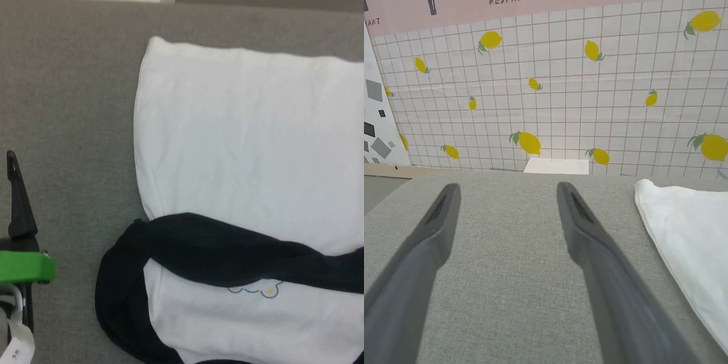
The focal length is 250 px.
Which has the larger distance to the camera, point [503, 99] or point [697, 264]? point [503, 99]
depth of point [654, 204]
A rough figure will do. 0.34 m
What's the depth of point [675, 146] in this frame? A rough figure will do. 0.90 m
How far away does point [571, 113] sit from the point where this was shot? A rough figure will do. 0.88 m
